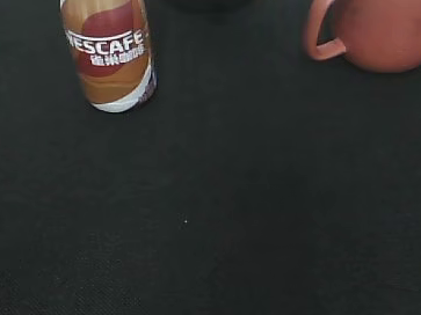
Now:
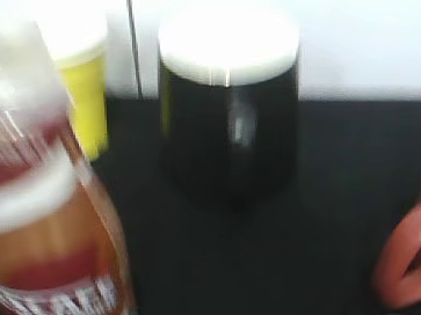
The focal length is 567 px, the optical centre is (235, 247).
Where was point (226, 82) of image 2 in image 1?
out of view
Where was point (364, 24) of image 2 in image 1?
out of view
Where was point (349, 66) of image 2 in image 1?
out of view
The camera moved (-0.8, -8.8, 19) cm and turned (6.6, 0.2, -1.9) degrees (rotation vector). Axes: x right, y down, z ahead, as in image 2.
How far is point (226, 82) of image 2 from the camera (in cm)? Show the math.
Same point in image 1: out of view, so can't triangulate
Depth ≈ 32.5 cm
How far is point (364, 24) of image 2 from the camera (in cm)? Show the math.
Same point in image 1: out of view, so can't triangulate
Depth ≈ 50.8 cm
